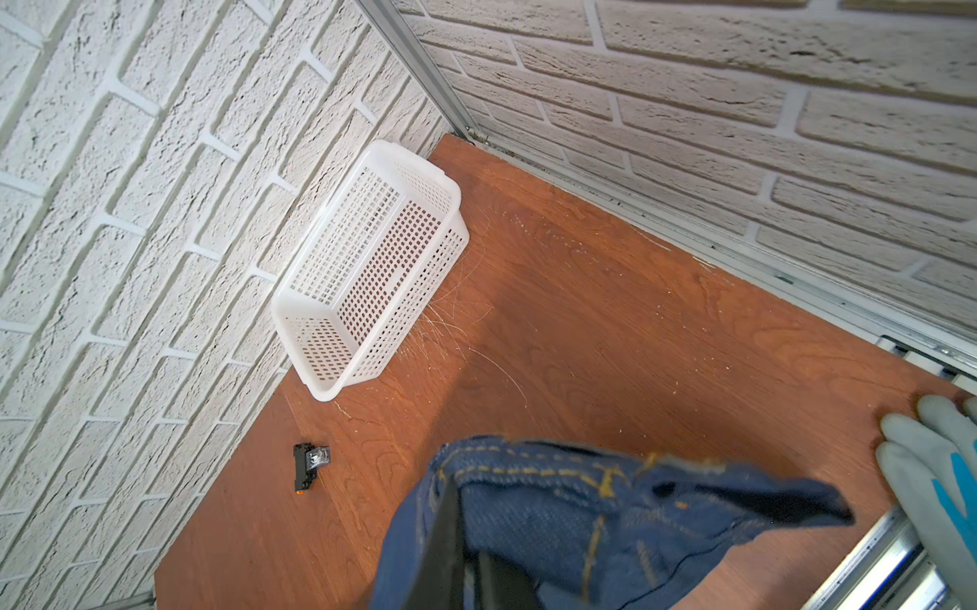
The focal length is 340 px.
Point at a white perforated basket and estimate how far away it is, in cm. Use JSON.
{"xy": [384, 242], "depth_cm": 65.8}
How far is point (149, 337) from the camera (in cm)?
53.5
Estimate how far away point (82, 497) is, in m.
0.593
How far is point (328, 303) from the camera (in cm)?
67.5
